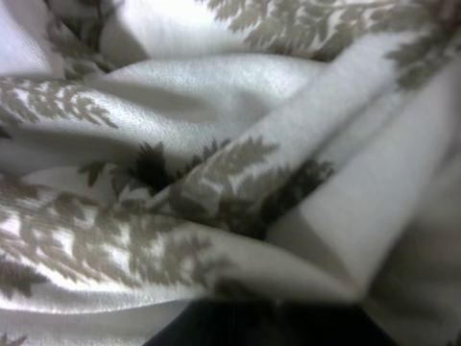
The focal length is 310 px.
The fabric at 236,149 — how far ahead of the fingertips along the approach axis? 11 mm.
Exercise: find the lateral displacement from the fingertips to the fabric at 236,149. Left by 10 mm.
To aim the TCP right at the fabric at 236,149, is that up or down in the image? Up.
